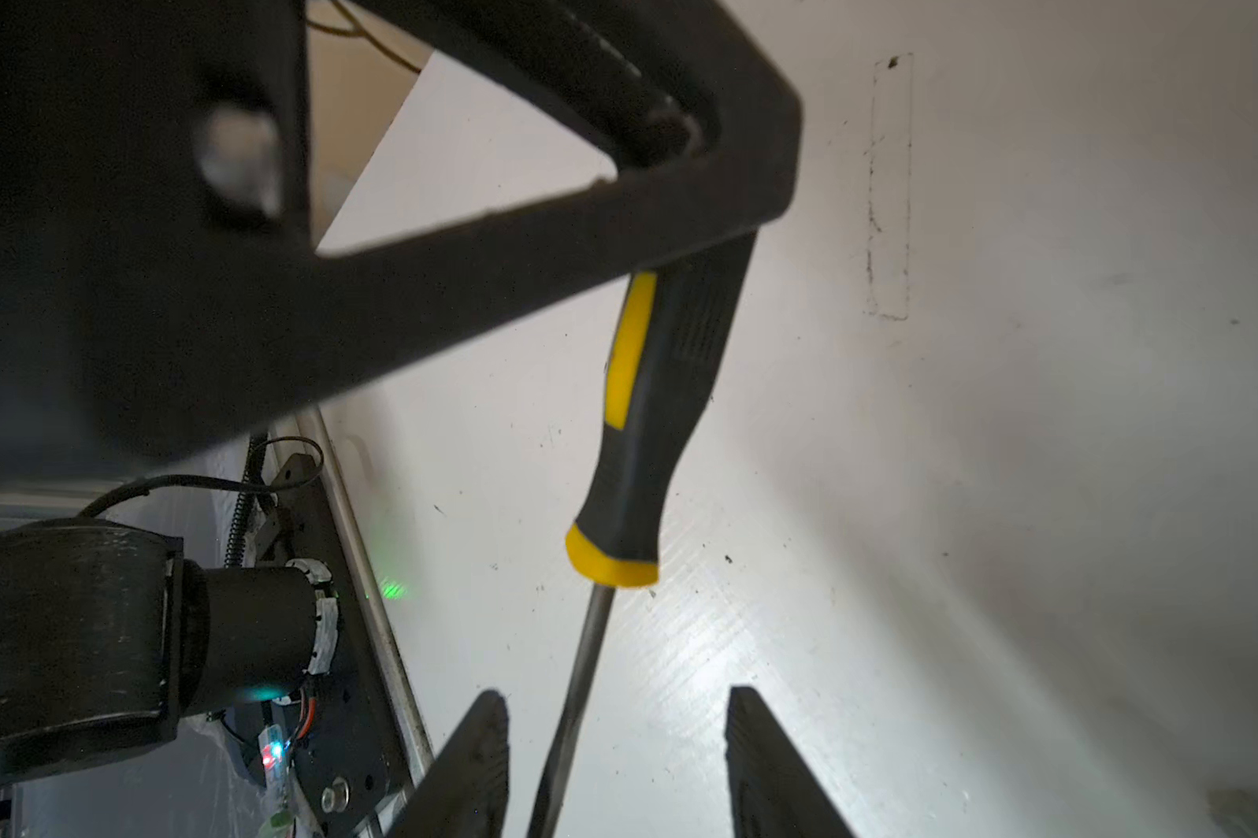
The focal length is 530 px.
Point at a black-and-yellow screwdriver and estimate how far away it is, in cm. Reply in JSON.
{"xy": [651, 415], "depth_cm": 7.4}
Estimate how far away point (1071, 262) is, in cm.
14.7
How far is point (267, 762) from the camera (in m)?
0.282
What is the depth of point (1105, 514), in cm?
13.4
